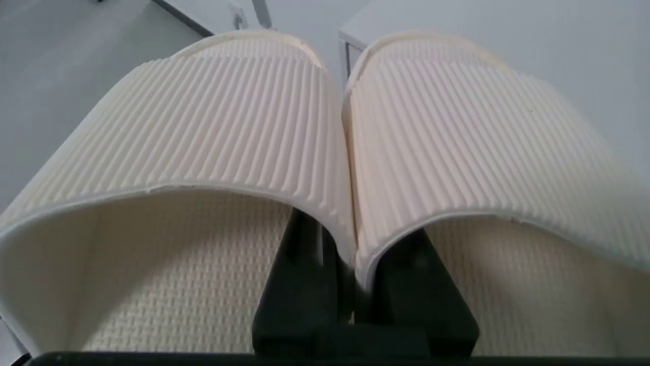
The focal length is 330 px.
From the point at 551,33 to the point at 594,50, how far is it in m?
0.044

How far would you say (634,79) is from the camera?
30.9 centimetres

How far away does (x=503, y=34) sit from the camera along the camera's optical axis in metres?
0.356

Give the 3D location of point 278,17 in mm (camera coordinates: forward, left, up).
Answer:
(900, 118, 443)

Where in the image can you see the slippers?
[244,132]

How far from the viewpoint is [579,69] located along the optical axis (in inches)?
12.66

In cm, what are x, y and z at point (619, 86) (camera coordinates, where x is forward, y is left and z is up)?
(30.7, -27.7, 8.8)

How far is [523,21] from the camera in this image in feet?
1.185

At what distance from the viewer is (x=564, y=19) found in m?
0.357

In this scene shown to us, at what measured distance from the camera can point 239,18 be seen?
1.064m

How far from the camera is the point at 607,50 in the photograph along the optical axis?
1.083ft

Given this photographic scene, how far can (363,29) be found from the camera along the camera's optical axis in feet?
1.263
